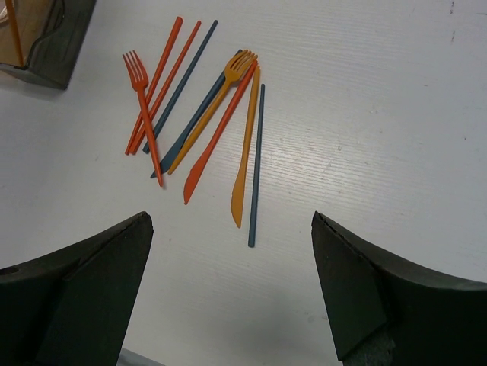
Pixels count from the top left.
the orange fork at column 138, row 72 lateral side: left
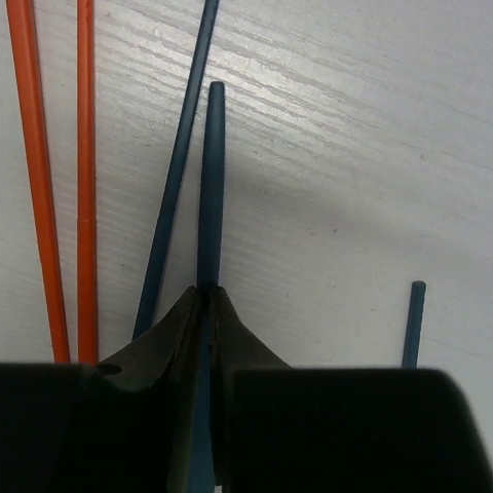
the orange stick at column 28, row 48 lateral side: left
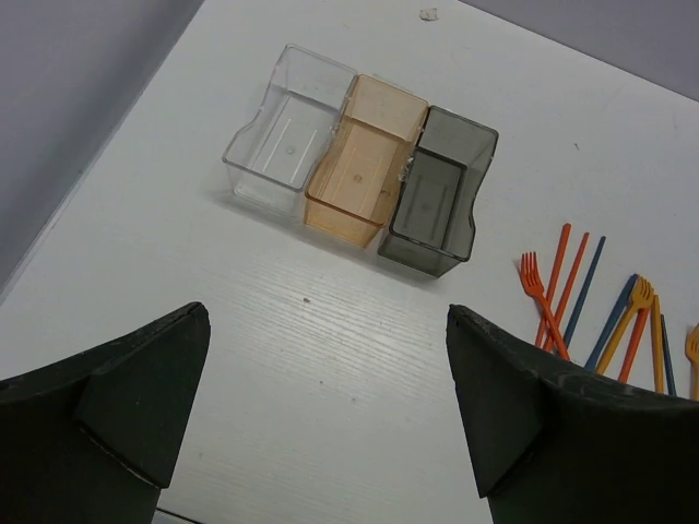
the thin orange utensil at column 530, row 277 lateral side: right
